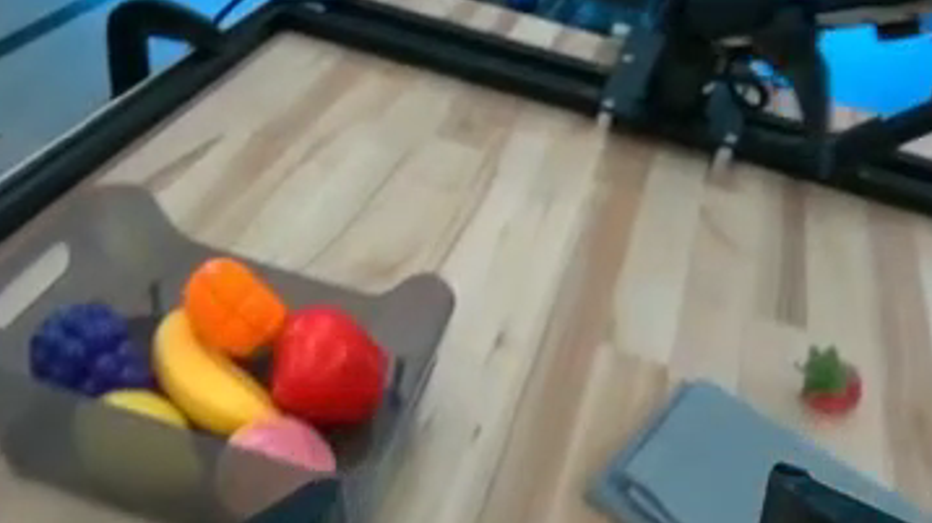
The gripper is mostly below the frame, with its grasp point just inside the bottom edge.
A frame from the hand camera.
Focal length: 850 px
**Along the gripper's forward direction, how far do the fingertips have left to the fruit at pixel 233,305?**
30.4 cm ahead.

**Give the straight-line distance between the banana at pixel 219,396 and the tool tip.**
Estimated at 31.5 cm.

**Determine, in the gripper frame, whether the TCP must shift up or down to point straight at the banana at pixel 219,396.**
Move down.

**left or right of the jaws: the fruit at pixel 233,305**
Left for the fruit at pixel 233,305.

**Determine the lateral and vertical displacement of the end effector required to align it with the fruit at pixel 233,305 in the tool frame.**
Move 12.8 cm to the left and 5.9 cm down.

